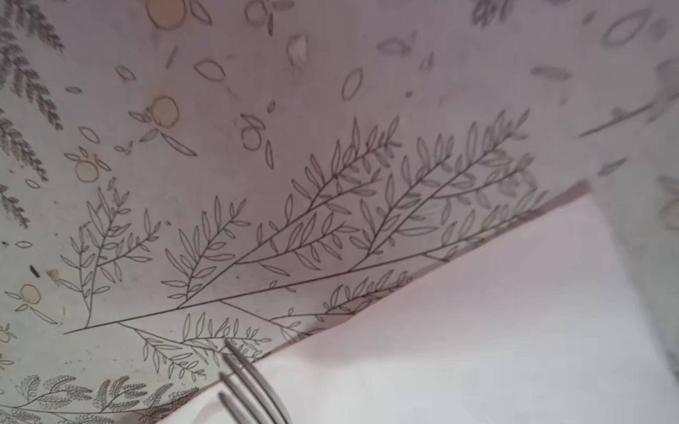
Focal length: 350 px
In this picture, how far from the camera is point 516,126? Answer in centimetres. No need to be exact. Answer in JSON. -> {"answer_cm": 10}
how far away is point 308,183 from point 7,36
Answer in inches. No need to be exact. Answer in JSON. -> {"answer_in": 4}
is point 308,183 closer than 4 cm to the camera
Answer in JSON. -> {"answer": false}
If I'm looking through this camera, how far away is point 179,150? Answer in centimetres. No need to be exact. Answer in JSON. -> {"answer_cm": 10}
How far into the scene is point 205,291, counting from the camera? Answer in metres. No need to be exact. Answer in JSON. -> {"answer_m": 0.11}
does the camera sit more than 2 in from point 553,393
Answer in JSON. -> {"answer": true}
